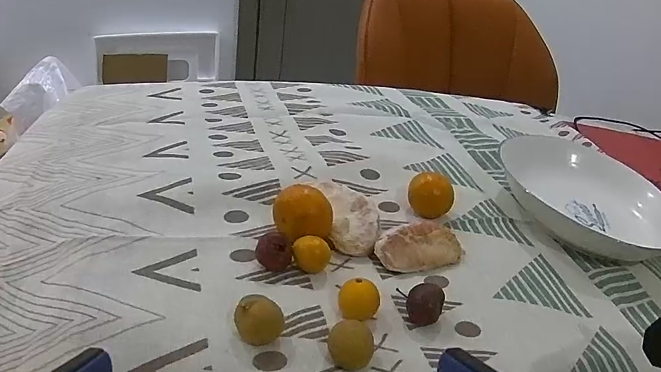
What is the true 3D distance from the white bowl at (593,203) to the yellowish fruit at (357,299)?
Somewhere around 32.7 cm.
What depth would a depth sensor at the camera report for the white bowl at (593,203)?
About 43.8 cm.
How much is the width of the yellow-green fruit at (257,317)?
About 2.7 cm across.
